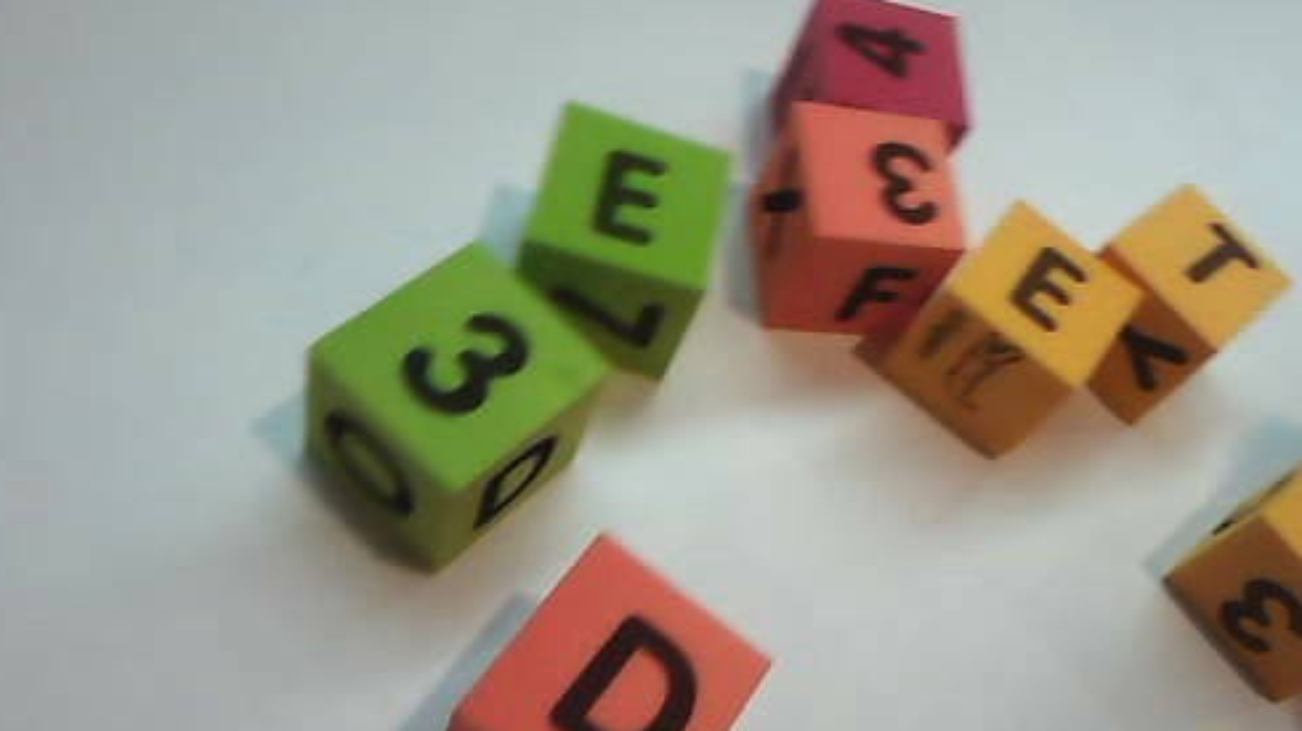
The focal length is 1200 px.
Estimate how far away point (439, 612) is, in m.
0.305
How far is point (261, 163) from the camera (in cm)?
35.4
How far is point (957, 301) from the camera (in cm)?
35.3
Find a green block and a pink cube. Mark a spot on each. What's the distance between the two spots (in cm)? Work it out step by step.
Green block: pixel (447, 400), depth ≈ 27.9 cm
Pink cube: pixel (867, 54), depth ≈ 39.1 cm
Gap in the image plane ≈ 15.1 cm
Depth gap = 39.1 - 27.9 = 11.2 cm
Total distance = √(gap in the image plane² + depth gap²) = √(15.1² + 11.2²) = 18.8 cm
